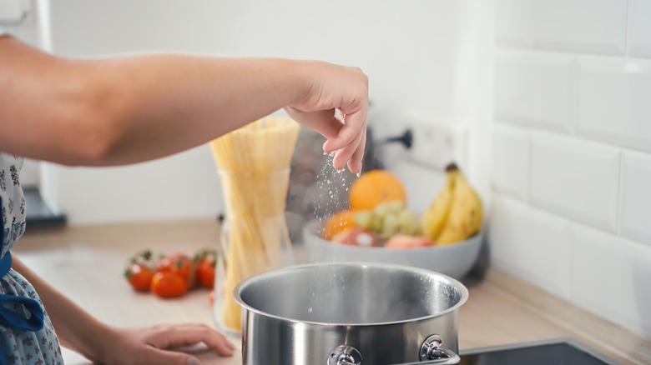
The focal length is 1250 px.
[request] Estimate the distance between the camera and the white fruit bowl seen at 410,257.
[reply] 1.69 metres
[request] Along the viewing direction, how far away is the banana bunch seen at 453,211?
[reply] 1.76 metres
[request] In this picture, how far from the camera is the spot at pixel 552,161?
[reply] 1.65 metres
[request] Tell me the depth offset from the pot rim seen at 348,264 to the apple seen at 359,237.
[reply] 0.33 metres
[request] How far is the uncooked pasta seen at 254,204 located from the white fruit bowl seen at 410,257?
[reply] 0.23 metres
